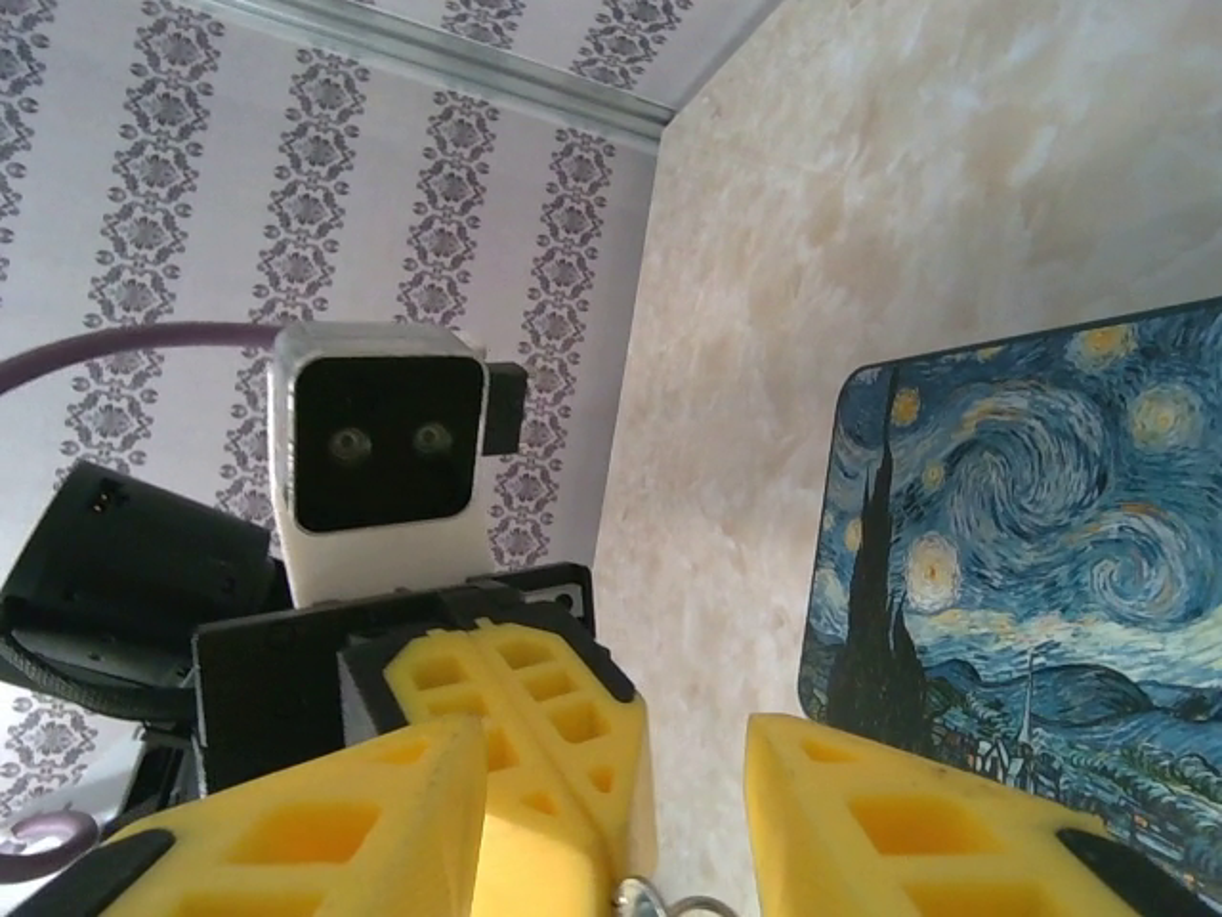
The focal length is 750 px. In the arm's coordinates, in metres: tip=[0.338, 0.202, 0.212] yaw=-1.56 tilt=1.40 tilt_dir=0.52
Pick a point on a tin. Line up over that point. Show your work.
Tin: pixel (1032, 575)
Where the gripper would land: right of the picture
Error right in the picture ~ -0.032 m
Error up in the picture ~ 0.057 m
Picture right, in the arm's axes = (cos(yaw), sin(yaw)) = (cos(-1.56), sin(-1.56)) = (0.011, -1.000)
Picture up, in the arm's axes = (-sin(yaw), cos(yaw)) = (1.000, 0.011)
Move = error right * picture right + error up * picture up = -0.032 * (0.011, -1.000) + 0.057 * (1.000, 0.011) = (0.057, 0.033) m
New position = tip + move = (0.338, 0.202) + (0.057, 0.033) = (0.395, 0.235) m
Length of the move = sqrt(0.057**2 + 0.033**2) = 0.066 m
Lined up before the move (within 0.02 m)? 0.066 >= 0.02, so no
